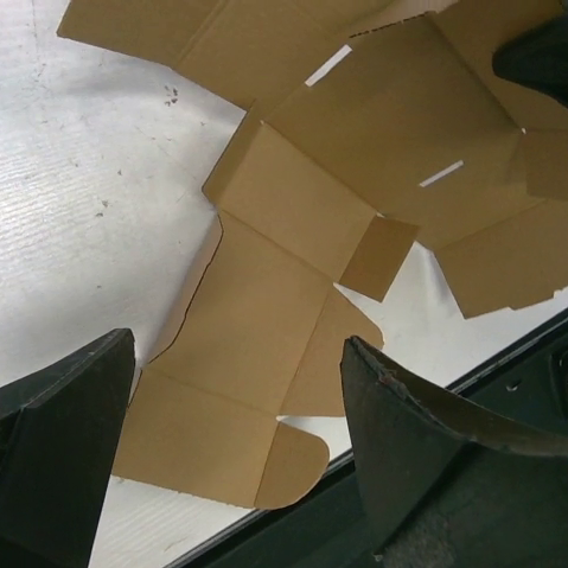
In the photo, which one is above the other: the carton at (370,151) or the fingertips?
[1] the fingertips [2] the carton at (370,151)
2
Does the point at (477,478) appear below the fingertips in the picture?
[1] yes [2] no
1
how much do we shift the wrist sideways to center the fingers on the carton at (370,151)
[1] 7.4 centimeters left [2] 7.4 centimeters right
2
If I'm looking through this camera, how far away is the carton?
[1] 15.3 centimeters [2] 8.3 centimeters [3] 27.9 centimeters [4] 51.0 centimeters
3
